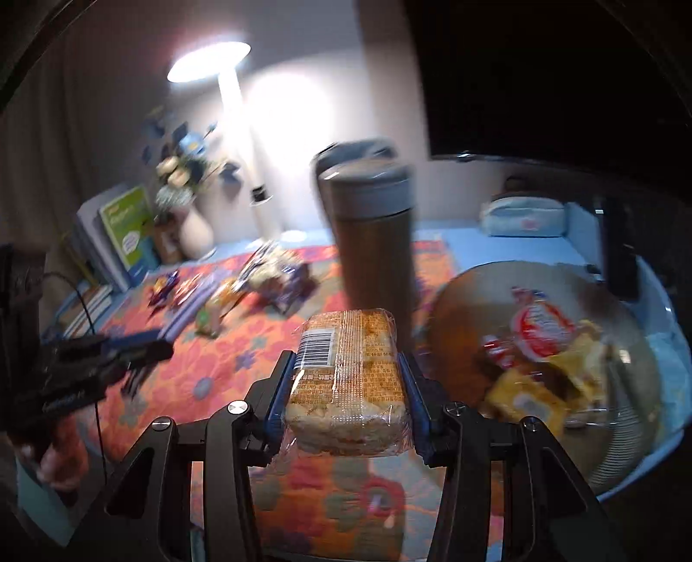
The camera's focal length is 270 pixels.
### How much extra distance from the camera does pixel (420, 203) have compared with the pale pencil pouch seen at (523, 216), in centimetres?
About 12.1 centimeters.

